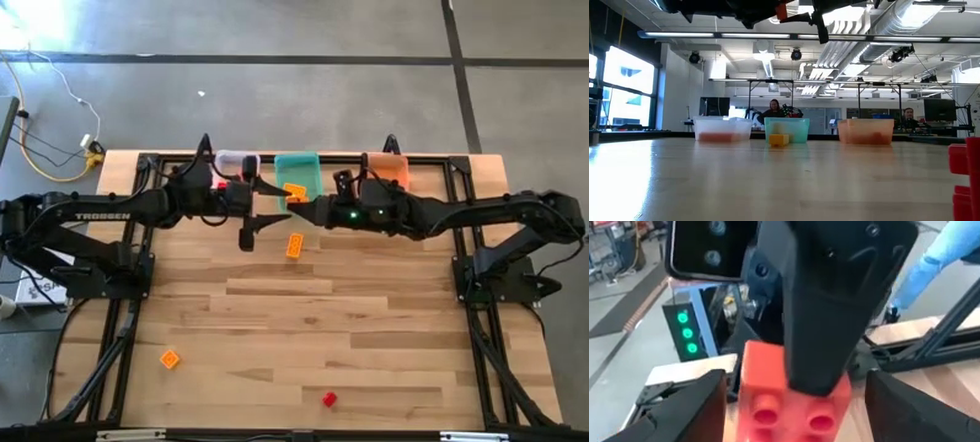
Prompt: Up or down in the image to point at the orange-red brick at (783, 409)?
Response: down

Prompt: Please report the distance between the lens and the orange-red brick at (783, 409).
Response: around 121 millimeters

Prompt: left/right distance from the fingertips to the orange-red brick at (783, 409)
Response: left: 5 millimeters

